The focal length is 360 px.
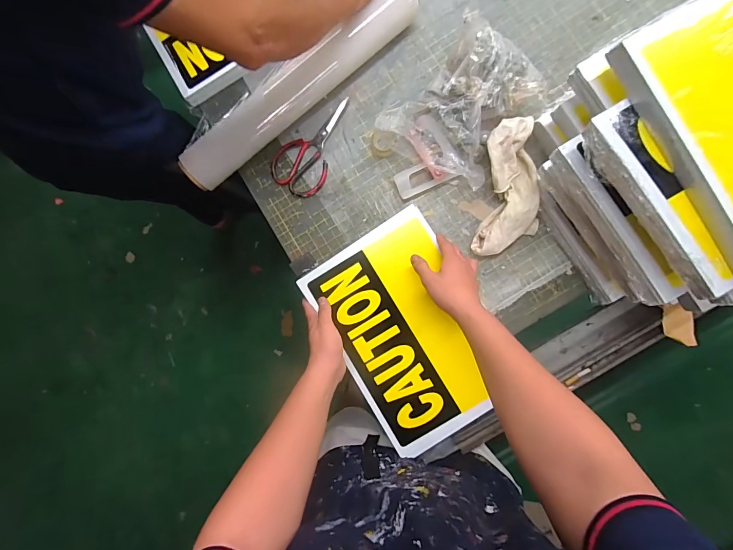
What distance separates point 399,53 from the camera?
2.302ft

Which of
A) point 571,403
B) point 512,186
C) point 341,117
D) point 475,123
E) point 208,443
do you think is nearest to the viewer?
point 571,403

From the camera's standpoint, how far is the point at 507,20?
69.3cm

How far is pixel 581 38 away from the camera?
663 mm

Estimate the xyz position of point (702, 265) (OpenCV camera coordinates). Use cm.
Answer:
(38.9, -1.2, 42.0)

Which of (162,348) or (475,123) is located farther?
(162,348)

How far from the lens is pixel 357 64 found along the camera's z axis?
685mm

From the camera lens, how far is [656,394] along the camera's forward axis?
1.409 m

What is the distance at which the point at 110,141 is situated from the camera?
0.673 meters

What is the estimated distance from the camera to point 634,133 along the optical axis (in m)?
0.434

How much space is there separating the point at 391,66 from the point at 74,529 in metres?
1.964

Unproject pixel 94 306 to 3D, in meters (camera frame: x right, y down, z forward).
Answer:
(-1.172, 0.136, 1.562)

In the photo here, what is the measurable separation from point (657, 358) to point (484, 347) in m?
1.324

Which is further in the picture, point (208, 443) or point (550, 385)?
point (208, 443)

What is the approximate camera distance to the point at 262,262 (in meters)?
1.503

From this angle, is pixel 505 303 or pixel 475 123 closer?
pixel 475 123

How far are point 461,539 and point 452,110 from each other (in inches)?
21.86

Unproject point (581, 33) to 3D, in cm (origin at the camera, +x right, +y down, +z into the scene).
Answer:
(39.6, -44.4, 66.6)

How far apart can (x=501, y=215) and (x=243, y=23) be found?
462mm

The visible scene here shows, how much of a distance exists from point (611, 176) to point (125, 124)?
0.811 m

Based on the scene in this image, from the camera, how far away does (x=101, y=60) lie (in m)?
0.596

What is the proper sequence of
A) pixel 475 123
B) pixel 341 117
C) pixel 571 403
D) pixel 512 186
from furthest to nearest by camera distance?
pixel 341 117 → pixel 512 186 → pixel 475 123 → pixel 571 403

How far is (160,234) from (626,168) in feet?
5.340
